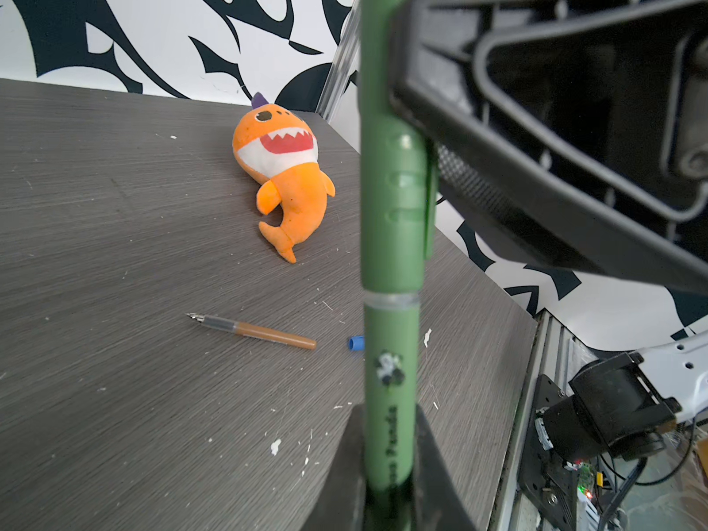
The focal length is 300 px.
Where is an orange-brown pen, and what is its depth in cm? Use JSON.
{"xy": [212, 321], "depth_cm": 28.0}
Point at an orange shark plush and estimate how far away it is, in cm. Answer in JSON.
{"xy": [274, 142], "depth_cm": 40.6}
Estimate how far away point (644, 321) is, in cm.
57.6
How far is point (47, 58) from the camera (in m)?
0.398
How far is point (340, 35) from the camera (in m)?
0.721
